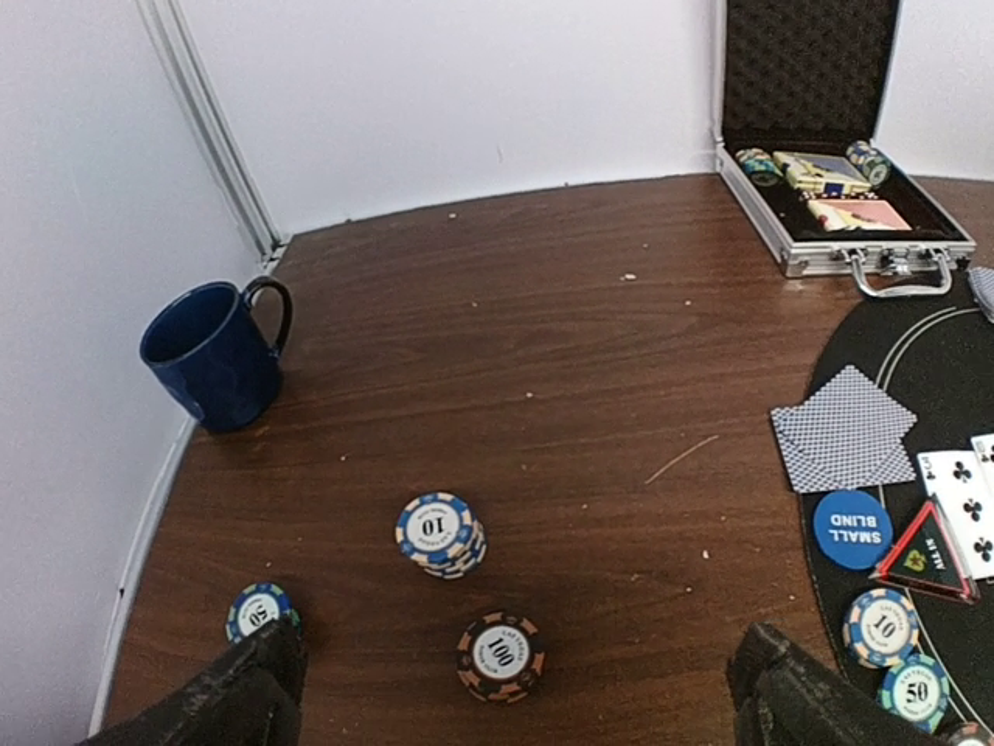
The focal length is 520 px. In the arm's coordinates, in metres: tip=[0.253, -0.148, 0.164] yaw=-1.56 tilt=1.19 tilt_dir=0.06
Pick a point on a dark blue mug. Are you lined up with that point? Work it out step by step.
Dark blue mug: pixel (215, 355)
Where the gripper would land if lowered straight down: (558, 735)
Error right in the picture ≈ -0.215 m
Error up in the picture ≈ 0.208 m
Picture right, in the arm's axes = (cos(yaw), sin(yaw)) = (cos(-1.56), sin(-1.56)) = (0.011, -1.000)
Picture up, in the arm's axes = (-sin(yaw), cos(yaw)) = (1.000, 0.011)
Move = error right × picture right + error up × picture up = -0.215 × (0.011, -1.000) + 0.208 × (1.000, 0.011) = (0.206, 0.217) m
Goal = tip + move = (0.253, -0.148) + (0.206, 0.217) = (0.459, 0.069) m
Distance to move = √(0.206² + 0.217²) = 0.299 m
Lined up (within 0.02 m)? 0.299 ≥ 0.02, so no
